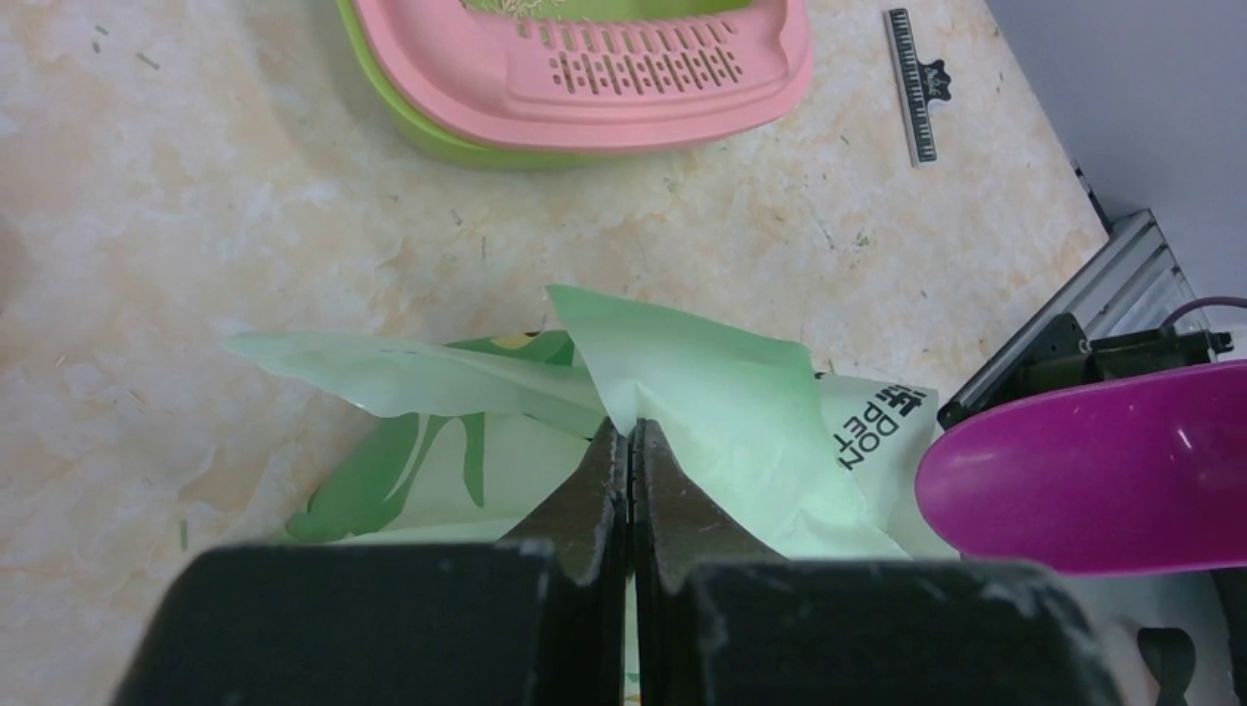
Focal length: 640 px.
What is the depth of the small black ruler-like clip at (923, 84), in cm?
56.6
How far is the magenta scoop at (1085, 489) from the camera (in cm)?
20.1
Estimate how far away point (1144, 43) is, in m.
0.621
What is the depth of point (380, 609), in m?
0.032
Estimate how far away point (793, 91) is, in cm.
40.0
